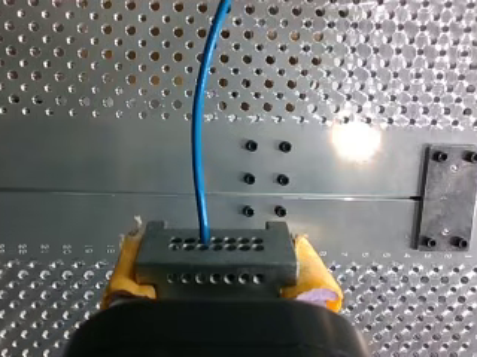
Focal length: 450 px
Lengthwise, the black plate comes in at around 97 millimetres.
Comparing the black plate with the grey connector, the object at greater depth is the black plate.
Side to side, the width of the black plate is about 50 millimetres.
